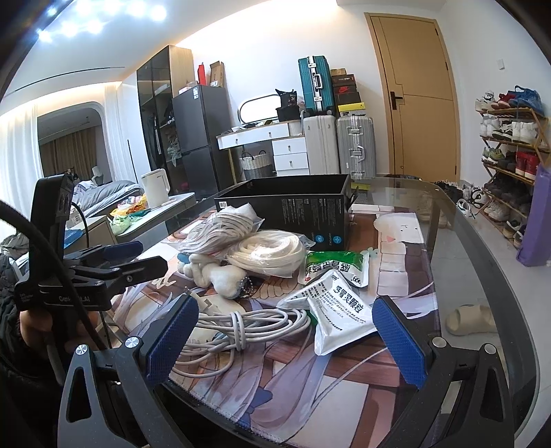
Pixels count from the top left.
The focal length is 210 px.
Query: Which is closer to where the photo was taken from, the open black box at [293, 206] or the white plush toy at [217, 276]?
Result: The white plush toy
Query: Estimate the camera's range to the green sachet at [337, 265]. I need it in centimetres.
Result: 20.5 centimetres
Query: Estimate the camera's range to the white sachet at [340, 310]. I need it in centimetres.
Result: 16.3 centimetres
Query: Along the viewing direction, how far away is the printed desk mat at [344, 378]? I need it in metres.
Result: 0.115 metres
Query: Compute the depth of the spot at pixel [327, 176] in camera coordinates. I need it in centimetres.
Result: 33.2 centimetres
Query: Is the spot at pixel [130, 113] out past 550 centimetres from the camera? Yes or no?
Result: No
